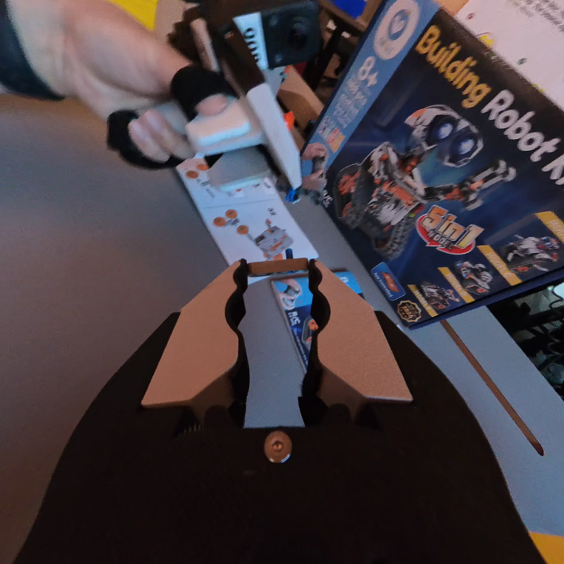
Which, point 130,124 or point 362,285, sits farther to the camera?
point 362,285

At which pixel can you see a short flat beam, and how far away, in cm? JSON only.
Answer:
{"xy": [275, 264], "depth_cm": 15.5}

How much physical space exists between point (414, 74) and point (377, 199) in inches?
4.94

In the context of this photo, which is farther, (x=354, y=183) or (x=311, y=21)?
(x=354, y=183)

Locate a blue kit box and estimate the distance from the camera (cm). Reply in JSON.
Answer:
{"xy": [427, 182], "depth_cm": 25.9}

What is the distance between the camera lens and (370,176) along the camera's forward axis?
1.003 feet

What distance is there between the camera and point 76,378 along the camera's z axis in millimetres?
156

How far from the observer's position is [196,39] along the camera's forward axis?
177 millimetres

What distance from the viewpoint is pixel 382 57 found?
262 mm

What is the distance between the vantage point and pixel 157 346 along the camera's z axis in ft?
0.259

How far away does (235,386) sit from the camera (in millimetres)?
72

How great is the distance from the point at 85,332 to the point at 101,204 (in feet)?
0.406

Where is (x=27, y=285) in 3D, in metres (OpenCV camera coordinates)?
(-0.181, 0.002, 0.168)

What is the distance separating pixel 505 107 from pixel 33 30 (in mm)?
349

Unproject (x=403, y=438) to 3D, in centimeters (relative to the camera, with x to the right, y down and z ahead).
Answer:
(2.8, 3.6, 5.5)

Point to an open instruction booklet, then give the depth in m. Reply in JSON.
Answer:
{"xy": [250, 225], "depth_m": 0.290}

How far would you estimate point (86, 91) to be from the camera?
17.0 centimetres

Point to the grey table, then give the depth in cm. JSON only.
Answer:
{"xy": [76, 244], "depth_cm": 19.6}

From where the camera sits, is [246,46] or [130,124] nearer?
[246,46]

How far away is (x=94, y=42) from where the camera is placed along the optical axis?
147mm

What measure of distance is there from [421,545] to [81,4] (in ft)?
0.905
